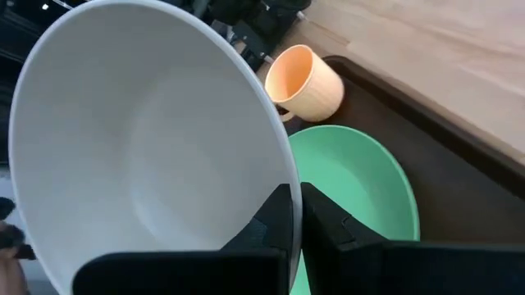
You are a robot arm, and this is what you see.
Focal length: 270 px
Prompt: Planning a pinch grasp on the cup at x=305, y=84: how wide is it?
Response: Side to side, the width of the cup at x=305, y=84 is about 81 mm.

